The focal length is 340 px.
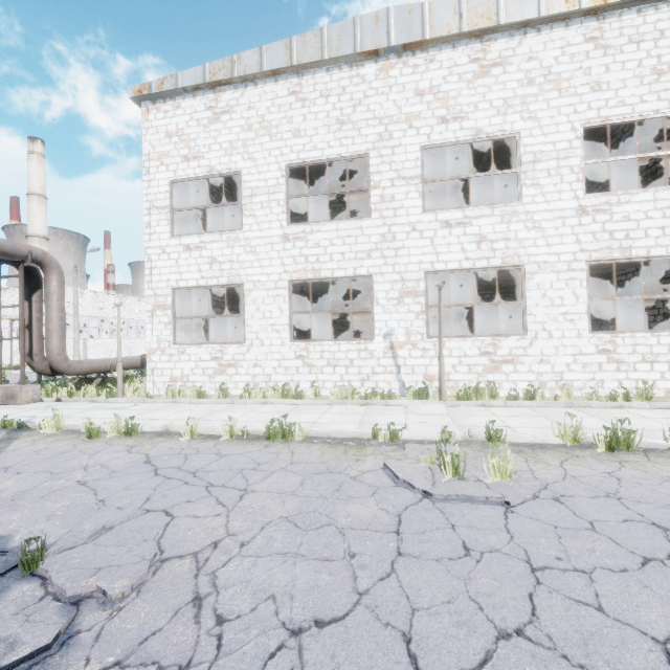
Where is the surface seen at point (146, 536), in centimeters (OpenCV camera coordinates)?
(-179, 191, 317)

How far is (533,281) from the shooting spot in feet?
32.6

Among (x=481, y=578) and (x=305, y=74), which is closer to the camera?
(x=481, y=578)

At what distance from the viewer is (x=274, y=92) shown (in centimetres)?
1159

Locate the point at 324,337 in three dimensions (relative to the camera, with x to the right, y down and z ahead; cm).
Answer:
(-68, 16, 2070)

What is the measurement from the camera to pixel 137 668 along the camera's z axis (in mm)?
1895

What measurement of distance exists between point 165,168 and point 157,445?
10.8m

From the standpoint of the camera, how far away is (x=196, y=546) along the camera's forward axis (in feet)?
9.89

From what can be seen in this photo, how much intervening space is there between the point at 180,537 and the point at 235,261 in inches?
393

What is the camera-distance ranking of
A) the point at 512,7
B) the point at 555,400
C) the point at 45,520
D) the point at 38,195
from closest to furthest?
1. the point at 45,520
2. the point at 555,400
3. the point at 512,7
4. the point at 38,195

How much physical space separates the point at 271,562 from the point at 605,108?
13606 millimetres

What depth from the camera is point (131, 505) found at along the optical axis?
3842mm

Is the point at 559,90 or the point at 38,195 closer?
the point at 559,90

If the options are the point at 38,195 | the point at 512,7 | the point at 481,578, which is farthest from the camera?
the point at 38,195

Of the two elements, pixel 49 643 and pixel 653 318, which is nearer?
pixel 49 643

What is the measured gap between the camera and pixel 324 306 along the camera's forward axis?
20.7 m

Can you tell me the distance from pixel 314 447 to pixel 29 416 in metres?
8.60

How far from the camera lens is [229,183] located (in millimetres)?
18500

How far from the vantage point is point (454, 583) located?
2.48 m

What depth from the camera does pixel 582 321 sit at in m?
9.66

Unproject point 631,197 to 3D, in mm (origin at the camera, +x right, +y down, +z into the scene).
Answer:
(8368, -3881, 9445)

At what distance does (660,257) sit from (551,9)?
772 cm

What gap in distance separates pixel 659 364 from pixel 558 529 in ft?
30.4
